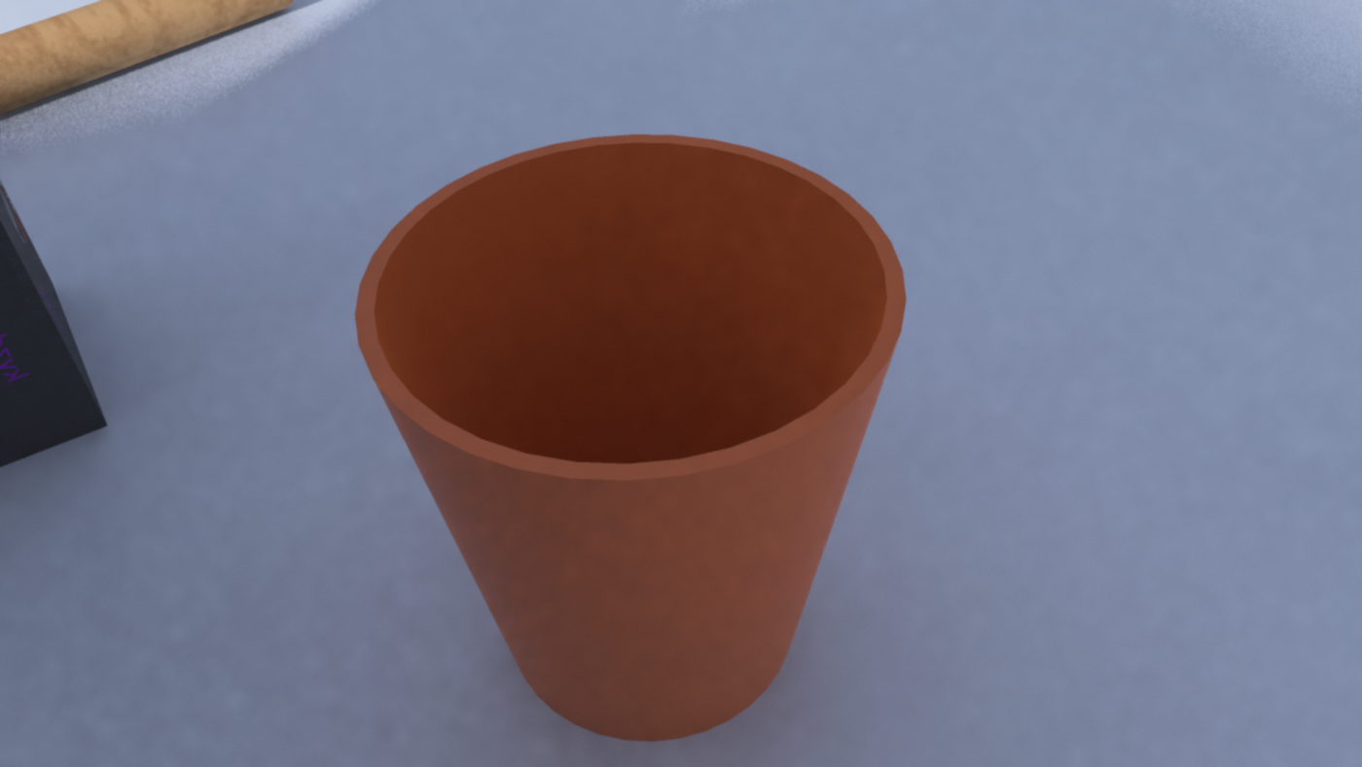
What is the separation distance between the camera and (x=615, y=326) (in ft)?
0.77

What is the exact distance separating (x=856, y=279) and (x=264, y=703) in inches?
5.82

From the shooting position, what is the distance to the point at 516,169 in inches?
8.24

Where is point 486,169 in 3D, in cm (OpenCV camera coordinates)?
(-3.6, -3.9, 20.7)

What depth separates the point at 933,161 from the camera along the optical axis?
376mm

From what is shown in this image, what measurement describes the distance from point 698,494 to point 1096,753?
0.12 m

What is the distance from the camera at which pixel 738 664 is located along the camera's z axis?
0.21 meters

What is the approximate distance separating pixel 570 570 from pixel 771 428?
75 mm

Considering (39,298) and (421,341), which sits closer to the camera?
(421,341)

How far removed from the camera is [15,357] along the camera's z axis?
10.51 inches

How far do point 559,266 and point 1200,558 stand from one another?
0.16 metres

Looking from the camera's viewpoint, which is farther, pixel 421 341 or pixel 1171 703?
pixel 1171 703

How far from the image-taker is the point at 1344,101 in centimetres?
39.9

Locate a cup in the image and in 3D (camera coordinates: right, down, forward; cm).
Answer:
(628, 364), at (-1.1, -0.4, 24.2)

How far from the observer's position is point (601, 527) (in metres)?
0.16

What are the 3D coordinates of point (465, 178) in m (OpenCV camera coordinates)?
(-0.039, -0.037, 0.205)

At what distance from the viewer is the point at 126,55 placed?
16.58 inches

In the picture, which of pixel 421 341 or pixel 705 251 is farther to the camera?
pixel 705 251
